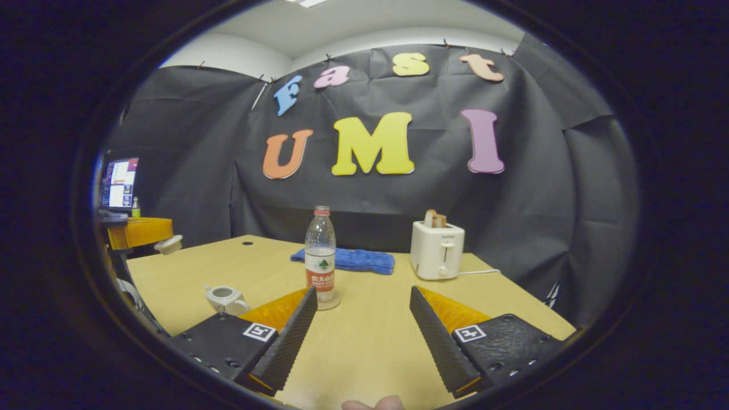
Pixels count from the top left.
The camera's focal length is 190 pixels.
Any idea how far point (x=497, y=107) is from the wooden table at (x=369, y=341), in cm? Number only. 96.9
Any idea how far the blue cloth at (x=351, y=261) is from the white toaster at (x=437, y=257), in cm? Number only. 27.6
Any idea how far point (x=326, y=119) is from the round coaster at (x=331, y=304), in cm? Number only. 89.8
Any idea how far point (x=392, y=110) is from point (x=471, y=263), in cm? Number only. 79.0
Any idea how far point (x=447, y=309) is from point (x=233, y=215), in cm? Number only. 127.2
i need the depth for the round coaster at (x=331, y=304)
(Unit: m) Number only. 0.336
